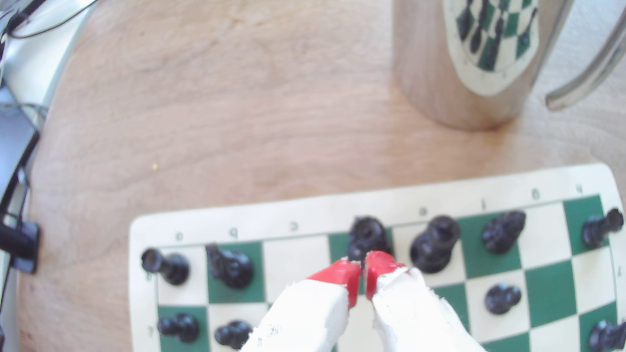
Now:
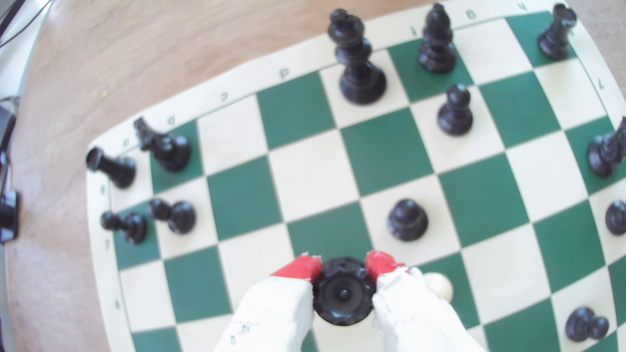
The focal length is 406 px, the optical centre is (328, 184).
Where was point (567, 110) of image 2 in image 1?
[586, 297]
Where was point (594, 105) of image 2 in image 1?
[608, 291]
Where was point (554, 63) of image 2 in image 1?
[589, 251]
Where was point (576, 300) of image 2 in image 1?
out of view
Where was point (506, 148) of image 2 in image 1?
[531, 328]
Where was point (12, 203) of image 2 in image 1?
[31, 235]
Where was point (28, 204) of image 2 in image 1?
[52, 246]
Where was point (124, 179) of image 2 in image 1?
[174, 275]
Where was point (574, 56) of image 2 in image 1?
[607, 244]
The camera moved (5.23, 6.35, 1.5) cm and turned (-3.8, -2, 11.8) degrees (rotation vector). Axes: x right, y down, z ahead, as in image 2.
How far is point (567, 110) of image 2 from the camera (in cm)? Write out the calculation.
Same point in image 1: (586, 297)
Lens distortion: too large to triangulate
Depth by eye ≈ 17.6 cm
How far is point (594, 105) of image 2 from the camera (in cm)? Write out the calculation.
Same point in image 1: (608, 291)
Lens distortion: too large to triangulate
Depth by eye ≈ 17.3 cm
